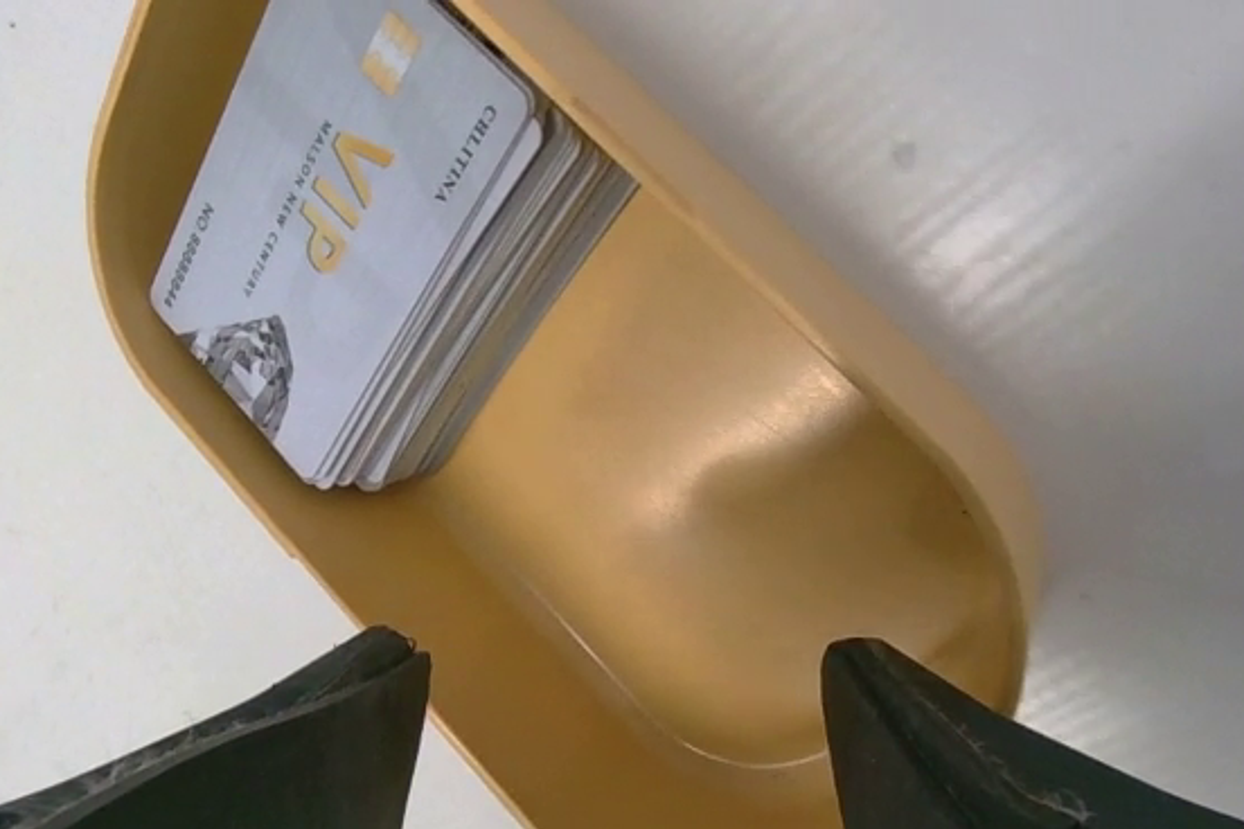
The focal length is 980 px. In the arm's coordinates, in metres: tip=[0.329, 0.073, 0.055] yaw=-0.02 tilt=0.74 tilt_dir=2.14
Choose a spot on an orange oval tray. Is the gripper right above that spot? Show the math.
Orange oval tray: at (751, 544)
Going straight down, the gripper lands at: (734, 573)
Gap right in the image ≈ 0.003 m
Gap up in the image ≈ 0.006 m
Image right, in the arm's axes = (cos(yaw), sin(yaw)) = (cos(-0.02), sin(-0.02)) = (1.000, -0.020)
Image up, in the arm's axes = (-sin(yaw), cos(yaw)) = (0.020, 1.000)
Move = gap right × image right + gap up × image up = 0.003 × (1.000, -0.020) + 0.006 × (0.020, 1.000) = (0.003, 0.006) m
New position = tip + move = (0.329, 0.073) + (0.003, 0.006) = (0.332, 0.079) m
Length of the move = √(0.003² + 0.006²) = 0.007 m
Lined up (within 0.02 m)? 0.007 < 0.02, so yes
